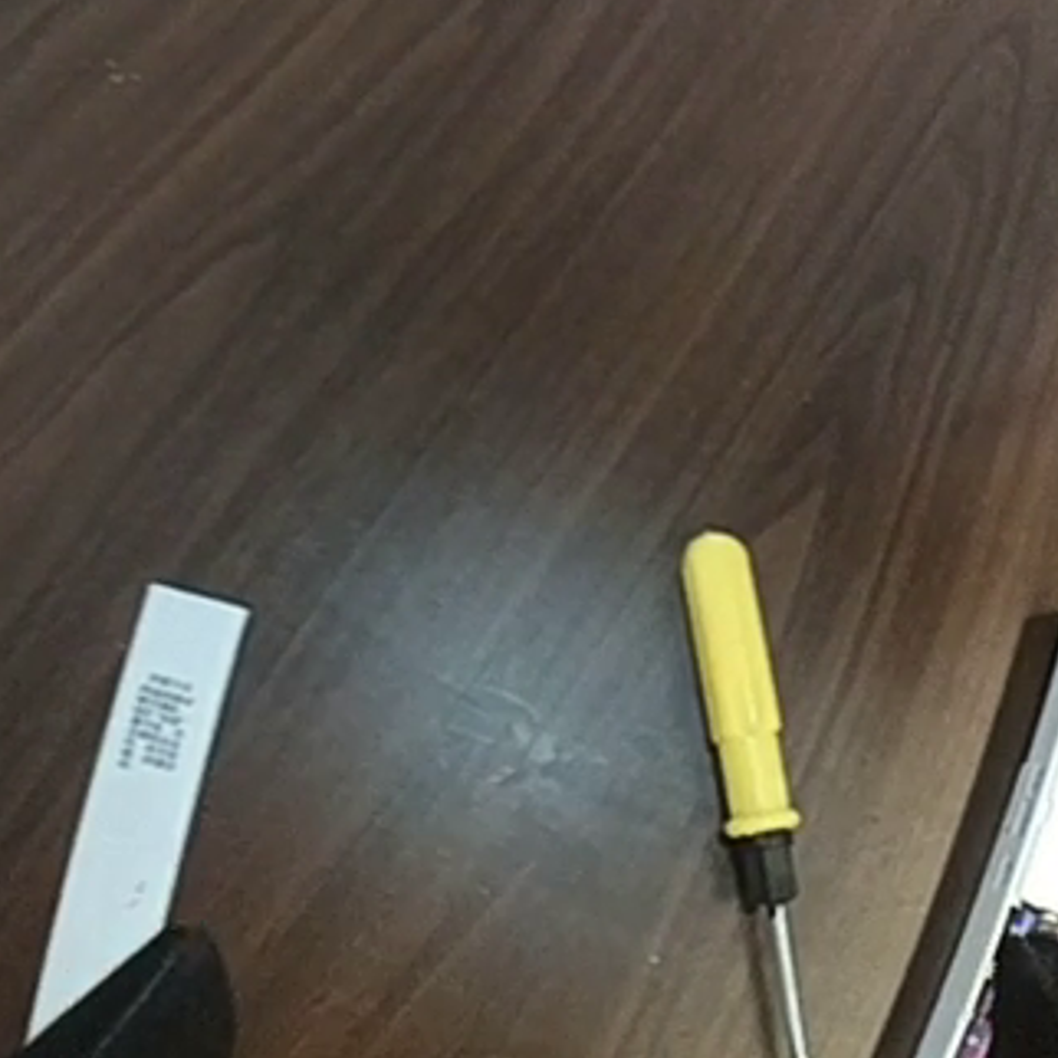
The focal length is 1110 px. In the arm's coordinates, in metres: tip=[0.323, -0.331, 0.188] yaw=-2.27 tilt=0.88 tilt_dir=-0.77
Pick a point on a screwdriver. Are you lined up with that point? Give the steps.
Screwdriver: pixel (724, 616)
Spot straight below the gripper: (542, 955)
Offset right in the picture ≈ 0.045 m
Offset up in the picture ≈ 0.088 m
Picture right, in the arm's axes = (cos(yaw), sin(yaw)) = (cos(-2.27), sin(-2.27)) = (-0.644, -0.765)
Picture up, in the arm's axes = (-sin(yaw), cos(yaw)) = (0.765, -0.644)
Move = offset right · picture right + offset up · picture up = 0.045 · (-0.644, -0.765) + 0.088 · (0.765, -0.644) = (0.038, -0.091) m
Goal = tip + move = (0.323, -0.331) + (0.038, -0.091) = (0.361, -0.422) m
Distance to move = √(0.038² + (-0.091)²) = 0.099 m
Lined up (within 0.02 m)? 0.099 ≥ 0.02, so no
